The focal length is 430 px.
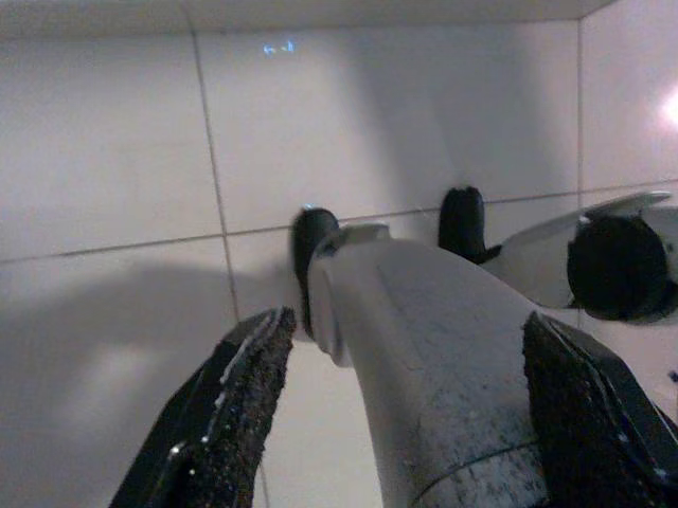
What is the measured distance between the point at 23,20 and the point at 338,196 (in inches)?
16.17

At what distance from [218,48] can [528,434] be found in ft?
1.923

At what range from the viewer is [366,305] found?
184mm

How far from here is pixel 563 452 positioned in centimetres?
8.5

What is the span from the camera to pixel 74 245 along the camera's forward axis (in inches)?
21.55

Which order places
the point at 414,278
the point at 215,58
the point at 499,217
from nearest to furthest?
the point at 414,278 → the point at 215,58 → the point at 499,217

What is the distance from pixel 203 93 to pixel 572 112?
550 mm

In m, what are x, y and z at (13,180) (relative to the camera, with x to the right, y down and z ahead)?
(-0.405, -0.092, 0.525)

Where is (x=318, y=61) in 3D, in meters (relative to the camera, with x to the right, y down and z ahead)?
(-0.034, -0.262, 0.582)

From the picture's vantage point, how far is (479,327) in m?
0.136

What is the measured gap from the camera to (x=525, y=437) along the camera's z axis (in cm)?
9.9

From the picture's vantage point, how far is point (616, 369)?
0.082 metres

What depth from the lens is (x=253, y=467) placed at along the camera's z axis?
9.1 cm

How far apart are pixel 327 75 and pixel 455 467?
57.2cm

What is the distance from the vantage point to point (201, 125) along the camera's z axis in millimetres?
568

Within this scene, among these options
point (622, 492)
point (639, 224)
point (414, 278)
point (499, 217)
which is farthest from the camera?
point (499, 217)

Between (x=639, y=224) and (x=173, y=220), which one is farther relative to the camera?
(x=173, y=220)

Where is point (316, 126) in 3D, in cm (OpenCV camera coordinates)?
(-3.7, -17.7, 59.2)

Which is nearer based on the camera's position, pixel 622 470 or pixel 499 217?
pixel 622 470

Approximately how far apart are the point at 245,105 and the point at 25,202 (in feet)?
0.978

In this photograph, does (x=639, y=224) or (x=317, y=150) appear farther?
(x=317, y=150)

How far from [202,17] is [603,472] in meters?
0.587

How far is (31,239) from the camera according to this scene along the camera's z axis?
0.534 m
